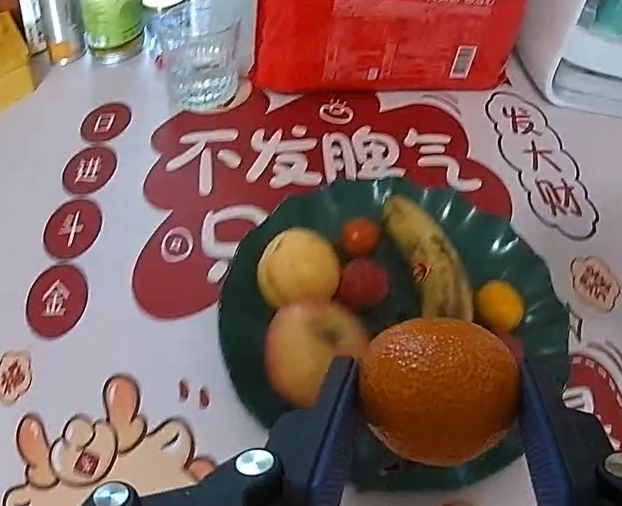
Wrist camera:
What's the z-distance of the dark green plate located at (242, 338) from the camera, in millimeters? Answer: 303 mm
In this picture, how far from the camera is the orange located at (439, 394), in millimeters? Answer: 101 mm
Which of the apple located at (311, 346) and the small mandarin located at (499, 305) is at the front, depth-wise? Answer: the apple
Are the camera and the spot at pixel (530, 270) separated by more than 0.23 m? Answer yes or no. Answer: yes
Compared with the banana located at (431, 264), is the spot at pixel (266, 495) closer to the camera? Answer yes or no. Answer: yes
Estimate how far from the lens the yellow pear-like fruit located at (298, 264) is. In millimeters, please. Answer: 302 mm
